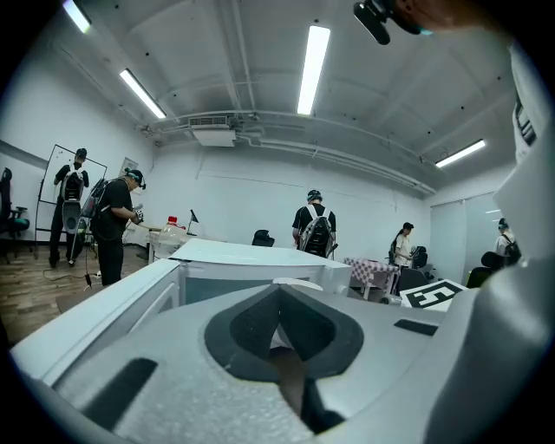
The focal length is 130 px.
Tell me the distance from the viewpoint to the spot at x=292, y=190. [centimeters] It's about 271.0 cm away.
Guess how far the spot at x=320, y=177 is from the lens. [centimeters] That's 274.8 cm.
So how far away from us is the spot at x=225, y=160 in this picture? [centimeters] The camera is 277.1 cm from the spot at x=225, y=160.
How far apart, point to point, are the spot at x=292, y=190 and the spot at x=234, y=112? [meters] My estimate is 1.827 m.
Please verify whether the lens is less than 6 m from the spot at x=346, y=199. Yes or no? Yes
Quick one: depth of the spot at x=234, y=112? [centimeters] The spot at x=234, y=112 sits about 175.9 cm away.
